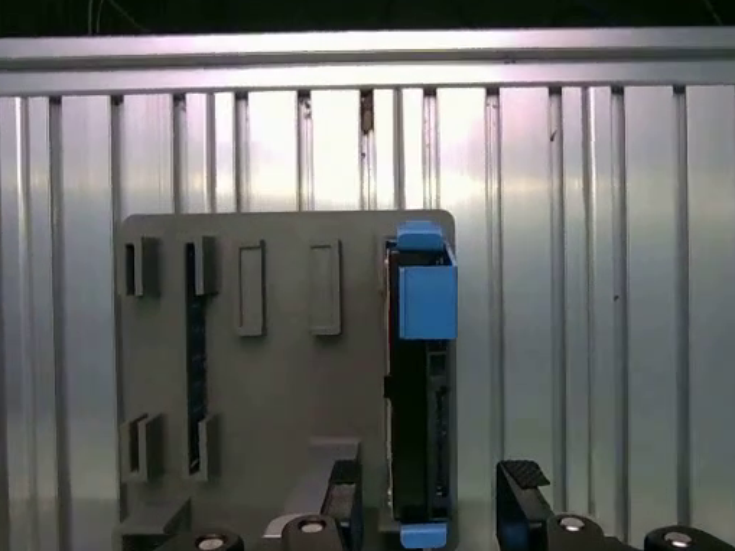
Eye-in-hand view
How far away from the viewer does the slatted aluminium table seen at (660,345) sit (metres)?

Around 0.357 metres

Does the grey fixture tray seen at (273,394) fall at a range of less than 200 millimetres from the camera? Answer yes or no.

No

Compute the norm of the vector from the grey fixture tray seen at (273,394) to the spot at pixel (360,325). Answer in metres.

Around 0.069 metres

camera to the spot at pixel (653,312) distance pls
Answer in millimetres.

Around 357 millimetres

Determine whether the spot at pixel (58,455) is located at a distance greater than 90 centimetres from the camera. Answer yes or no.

No

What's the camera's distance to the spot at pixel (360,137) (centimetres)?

Around 36.4 centimetres

